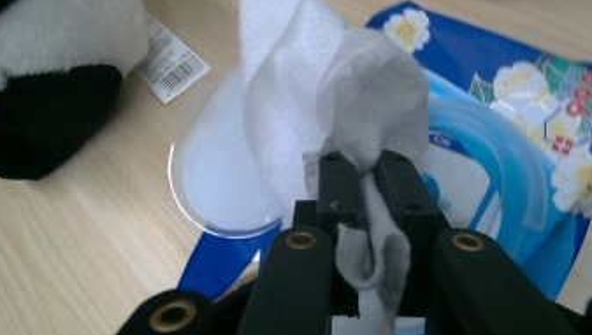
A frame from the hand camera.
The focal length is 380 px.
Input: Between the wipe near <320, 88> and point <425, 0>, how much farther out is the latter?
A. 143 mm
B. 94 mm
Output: A.
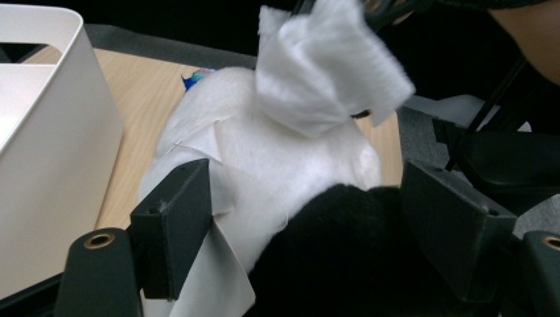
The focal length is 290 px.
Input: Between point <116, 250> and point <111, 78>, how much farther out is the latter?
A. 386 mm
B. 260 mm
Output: A.
